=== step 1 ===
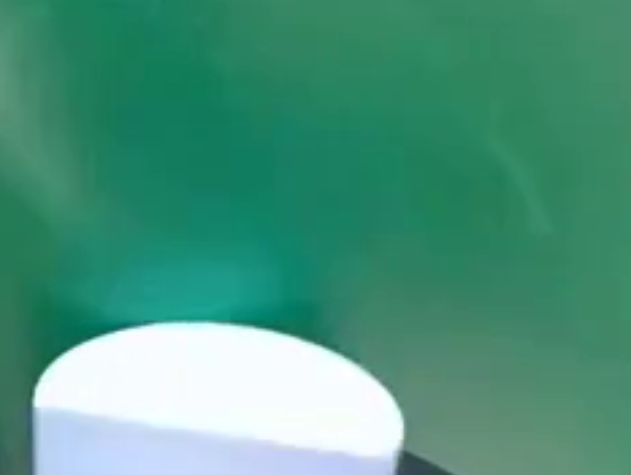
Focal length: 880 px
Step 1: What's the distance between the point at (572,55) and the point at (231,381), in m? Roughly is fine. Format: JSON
{"value_m": 0.05}
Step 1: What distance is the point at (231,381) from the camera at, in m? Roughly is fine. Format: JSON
{"value_m": 0.09}
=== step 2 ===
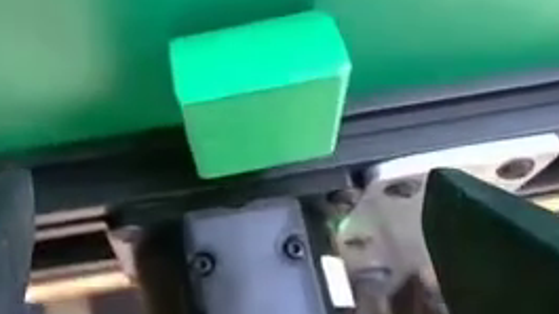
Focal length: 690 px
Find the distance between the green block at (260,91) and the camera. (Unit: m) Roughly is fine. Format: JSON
{"value_m": 0.14}
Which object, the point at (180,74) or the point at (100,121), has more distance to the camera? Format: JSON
{"value": "point at (100,121)"}
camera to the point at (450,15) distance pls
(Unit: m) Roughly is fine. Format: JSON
{"value_m": 0.17}
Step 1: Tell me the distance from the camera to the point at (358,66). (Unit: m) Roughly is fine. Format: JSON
{"value_m": 0.10}
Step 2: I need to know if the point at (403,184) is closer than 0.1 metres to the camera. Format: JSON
{"value": false}
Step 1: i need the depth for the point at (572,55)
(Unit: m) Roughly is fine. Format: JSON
{"value_m": 0.11}
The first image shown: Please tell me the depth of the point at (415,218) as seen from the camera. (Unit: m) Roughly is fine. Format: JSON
{"value_m": 0.11}
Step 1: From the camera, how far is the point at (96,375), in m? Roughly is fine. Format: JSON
{"value_m": 0.09}
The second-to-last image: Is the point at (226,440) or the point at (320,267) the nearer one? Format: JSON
{"value": "point at (226,440)"}
